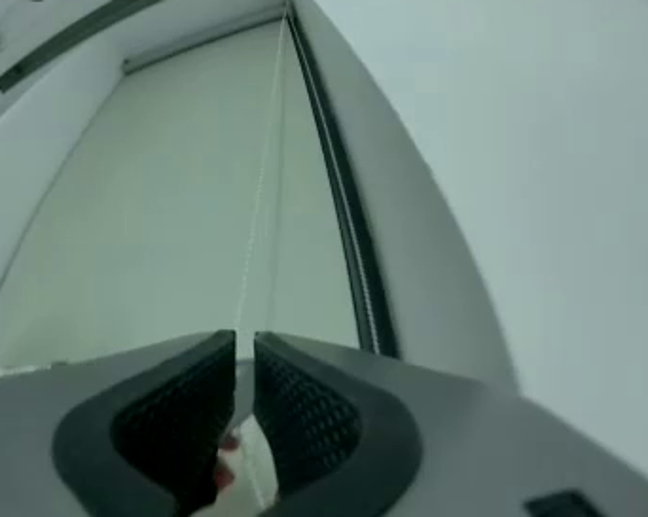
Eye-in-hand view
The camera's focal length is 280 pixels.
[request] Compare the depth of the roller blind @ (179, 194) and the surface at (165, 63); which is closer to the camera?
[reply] The roller blind @ (179, 194)
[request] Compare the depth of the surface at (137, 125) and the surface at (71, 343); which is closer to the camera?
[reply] The surface at (71, 343)
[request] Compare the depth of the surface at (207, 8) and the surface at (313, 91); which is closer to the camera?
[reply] The surface at (313, 91)
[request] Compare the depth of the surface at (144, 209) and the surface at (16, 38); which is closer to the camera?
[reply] The surface at (144, 209)
